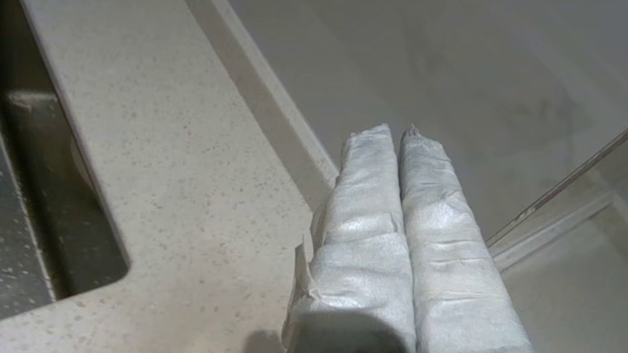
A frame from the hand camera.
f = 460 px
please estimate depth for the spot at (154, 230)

0.379 m

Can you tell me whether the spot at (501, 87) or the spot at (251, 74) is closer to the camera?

the spot at (501, 87)

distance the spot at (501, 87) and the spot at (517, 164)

0.049 m

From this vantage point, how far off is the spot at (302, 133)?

0.449 m

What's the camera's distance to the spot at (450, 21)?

0.304 m

